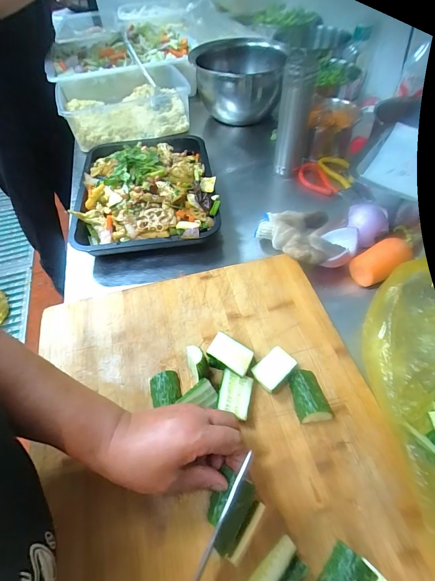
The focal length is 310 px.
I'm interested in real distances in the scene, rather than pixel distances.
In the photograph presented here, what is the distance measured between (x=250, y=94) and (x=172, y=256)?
0.541 m

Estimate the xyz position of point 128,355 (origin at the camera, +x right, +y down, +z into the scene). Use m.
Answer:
(-0.118, 0.086, 0.414)

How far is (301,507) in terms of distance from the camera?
306mm

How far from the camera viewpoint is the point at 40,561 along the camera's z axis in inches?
8.33

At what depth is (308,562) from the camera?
0.282 meters

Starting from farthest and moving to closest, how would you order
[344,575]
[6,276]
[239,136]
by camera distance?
[6,276]
[239,136]
[344,575]

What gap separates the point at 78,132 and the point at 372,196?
2.390ft

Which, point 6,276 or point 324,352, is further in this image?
point 6,276

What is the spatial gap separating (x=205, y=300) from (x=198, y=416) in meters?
0.197

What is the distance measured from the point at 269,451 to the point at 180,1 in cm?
174.8

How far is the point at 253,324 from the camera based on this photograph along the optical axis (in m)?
0.435

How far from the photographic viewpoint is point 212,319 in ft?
1.454

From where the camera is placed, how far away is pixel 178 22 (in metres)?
1.088

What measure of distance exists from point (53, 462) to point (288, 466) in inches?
10.07

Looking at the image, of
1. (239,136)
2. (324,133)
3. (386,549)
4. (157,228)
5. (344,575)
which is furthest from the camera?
(239,136)

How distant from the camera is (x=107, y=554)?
299mm

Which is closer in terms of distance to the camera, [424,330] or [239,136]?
[424,330]

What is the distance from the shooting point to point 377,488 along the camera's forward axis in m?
0.314

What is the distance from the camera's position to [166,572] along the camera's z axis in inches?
11.43

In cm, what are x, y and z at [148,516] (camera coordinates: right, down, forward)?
(-7.0, 22.8, 31.4)

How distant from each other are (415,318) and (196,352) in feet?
1.051

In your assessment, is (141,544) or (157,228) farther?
(157,228)

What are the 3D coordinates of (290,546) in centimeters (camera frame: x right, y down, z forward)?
(6.6, 23.1, 28.2)
